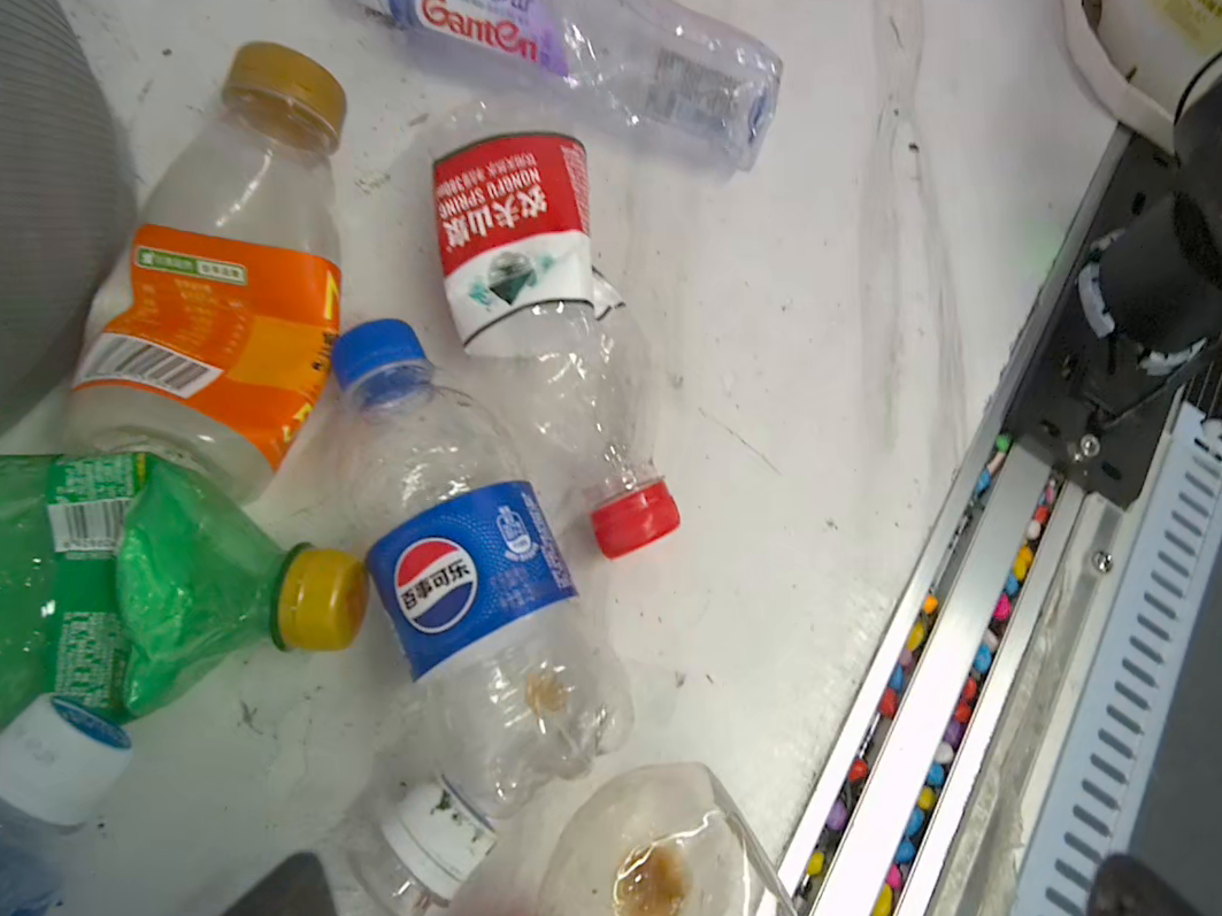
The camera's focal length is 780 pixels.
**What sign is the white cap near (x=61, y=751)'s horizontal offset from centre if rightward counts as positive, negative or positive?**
Negative.

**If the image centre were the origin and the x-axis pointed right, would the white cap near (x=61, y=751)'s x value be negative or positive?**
Negative.

